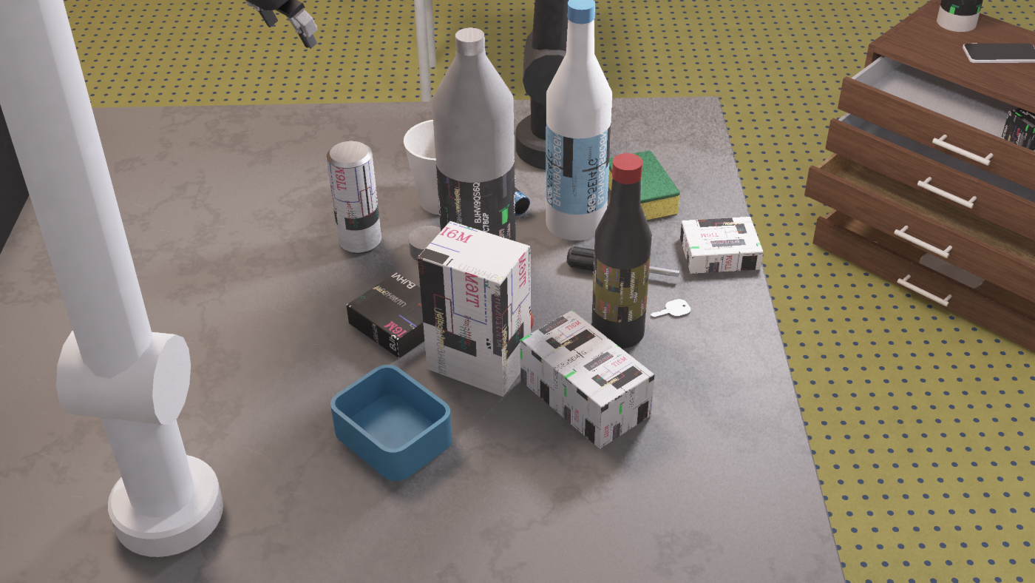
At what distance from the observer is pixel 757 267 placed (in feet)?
4.73

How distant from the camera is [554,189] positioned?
145.4 cm

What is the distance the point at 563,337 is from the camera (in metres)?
1.27

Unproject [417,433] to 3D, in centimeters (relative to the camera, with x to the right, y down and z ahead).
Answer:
(-10.3, 14.7, 124.7)

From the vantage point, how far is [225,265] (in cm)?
146.1

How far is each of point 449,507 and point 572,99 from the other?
0.48m

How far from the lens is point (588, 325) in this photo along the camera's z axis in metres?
1.28

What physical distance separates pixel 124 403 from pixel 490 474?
37.1 cm

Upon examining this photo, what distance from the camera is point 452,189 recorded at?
133.6 cm

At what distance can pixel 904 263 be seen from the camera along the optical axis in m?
2.77

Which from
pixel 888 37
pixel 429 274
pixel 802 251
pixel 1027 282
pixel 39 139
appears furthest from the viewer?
pixel 802 251

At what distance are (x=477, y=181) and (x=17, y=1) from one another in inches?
23.64

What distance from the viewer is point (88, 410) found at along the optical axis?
102.9 centimetres

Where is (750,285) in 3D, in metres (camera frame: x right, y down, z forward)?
(0.273, -0.007, 1.422)

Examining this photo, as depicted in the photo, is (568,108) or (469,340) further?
(568,108)

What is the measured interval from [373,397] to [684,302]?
1.238ft
